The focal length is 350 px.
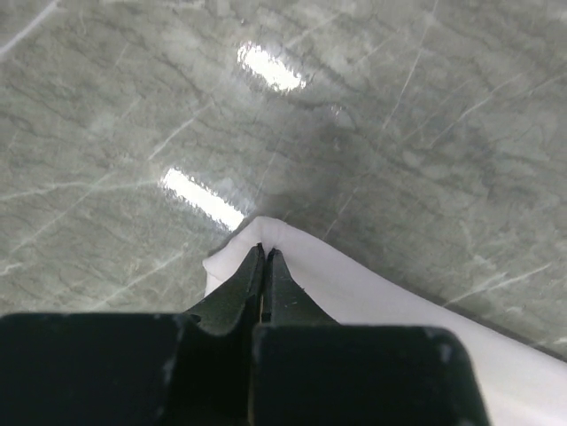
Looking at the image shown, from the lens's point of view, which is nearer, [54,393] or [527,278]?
[54,393]

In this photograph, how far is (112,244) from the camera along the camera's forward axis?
185 mm

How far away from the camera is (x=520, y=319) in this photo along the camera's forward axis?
0.613 feet

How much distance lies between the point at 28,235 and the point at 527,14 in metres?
0.26

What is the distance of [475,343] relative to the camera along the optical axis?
7.51 inches

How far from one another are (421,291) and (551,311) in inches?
2.81

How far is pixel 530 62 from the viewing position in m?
0.15

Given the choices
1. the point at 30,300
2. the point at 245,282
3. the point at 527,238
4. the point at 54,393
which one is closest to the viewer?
the point at 54,393

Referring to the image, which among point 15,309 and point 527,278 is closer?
point 527,278

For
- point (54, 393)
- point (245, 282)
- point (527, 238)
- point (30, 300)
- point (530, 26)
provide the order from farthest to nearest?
point (30, 300) > point (527, 238) > point (530, 26) > point (245, 282) > point (54, 393)

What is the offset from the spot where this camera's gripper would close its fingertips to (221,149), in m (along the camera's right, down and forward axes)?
(-0.023, -0.050, 0.019)

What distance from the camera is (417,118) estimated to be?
161 mm

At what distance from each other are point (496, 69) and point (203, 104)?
134mm

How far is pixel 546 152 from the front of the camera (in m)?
0.16

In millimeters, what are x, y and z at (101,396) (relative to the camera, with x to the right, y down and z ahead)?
(-15, 15, 29)

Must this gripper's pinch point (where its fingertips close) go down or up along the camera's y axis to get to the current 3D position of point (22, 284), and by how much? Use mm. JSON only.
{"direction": "down", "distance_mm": 22}

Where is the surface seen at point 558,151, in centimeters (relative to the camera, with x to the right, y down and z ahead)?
(13.1, -3.0, 16.2)

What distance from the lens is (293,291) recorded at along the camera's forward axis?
0.315ft

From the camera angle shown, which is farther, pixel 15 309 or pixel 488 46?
pixel 15 309

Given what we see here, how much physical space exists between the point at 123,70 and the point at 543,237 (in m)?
0.22

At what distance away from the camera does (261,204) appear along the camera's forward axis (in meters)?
0.17

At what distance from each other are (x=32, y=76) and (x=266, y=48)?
0.369 feet

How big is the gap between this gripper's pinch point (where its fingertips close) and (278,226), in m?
0.03

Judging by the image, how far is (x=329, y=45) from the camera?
0.15m

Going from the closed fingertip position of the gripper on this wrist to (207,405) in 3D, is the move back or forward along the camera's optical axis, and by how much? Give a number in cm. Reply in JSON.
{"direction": "back", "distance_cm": 10.0}

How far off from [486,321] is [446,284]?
3.3cm

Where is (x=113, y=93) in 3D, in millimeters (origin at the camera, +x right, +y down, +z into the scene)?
(-80, -58, 164)
